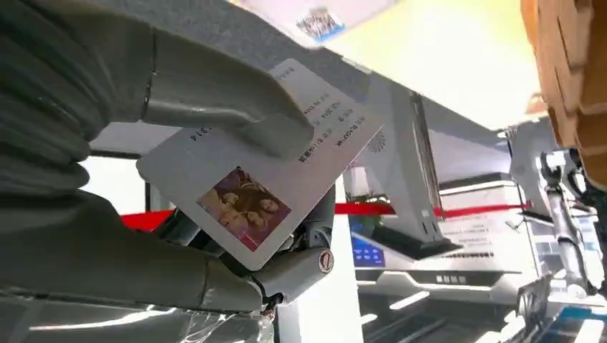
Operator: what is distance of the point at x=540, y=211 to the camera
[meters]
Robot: Depth: 2.94 m.
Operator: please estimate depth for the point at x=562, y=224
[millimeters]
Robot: 1784 mm, roughly.
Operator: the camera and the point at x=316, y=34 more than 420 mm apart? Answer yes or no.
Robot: No
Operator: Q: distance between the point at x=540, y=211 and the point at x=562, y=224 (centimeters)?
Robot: My estimate is 138 cm.
